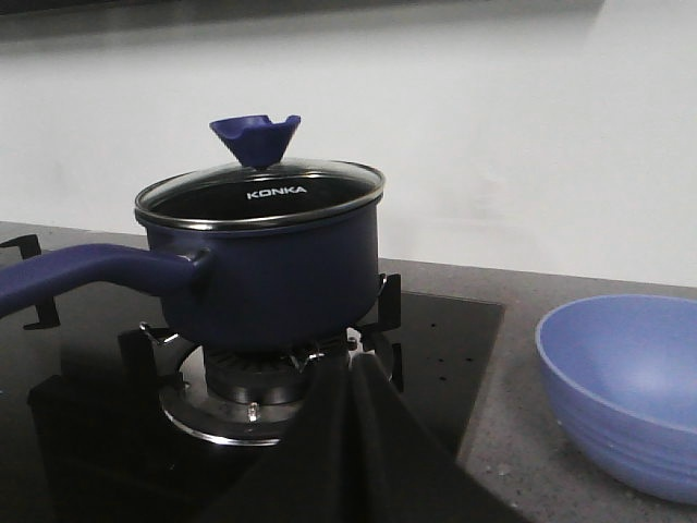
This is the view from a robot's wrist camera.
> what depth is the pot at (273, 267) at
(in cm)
31.3 cm
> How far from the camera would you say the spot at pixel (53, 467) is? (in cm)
33.8 cm
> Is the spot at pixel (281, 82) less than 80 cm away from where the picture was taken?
yep
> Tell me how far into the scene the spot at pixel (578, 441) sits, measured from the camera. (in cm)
27.2 cm
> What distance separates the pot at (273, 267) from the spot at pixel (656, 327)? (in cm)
25.5 cm
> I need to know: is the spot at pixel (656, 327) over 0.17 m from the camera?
yep
